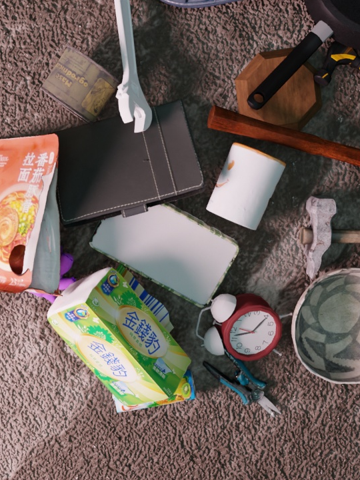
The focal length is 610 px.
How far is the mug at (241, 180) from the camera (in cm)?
88.7
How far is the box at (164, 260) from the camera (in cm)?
91.6
